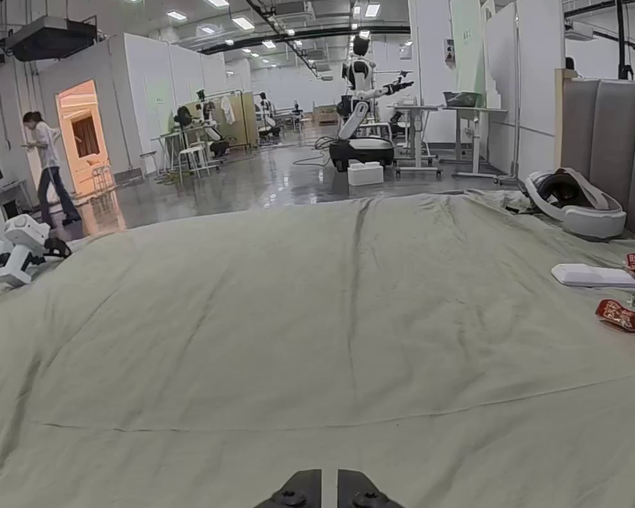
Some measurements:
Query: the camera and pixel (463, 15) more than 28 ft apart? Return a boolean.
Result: False
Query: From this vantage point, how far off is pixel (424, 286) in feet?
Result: 1.6 ft
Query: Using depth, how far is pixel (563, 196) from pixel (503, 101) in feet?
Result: 10.2 ft
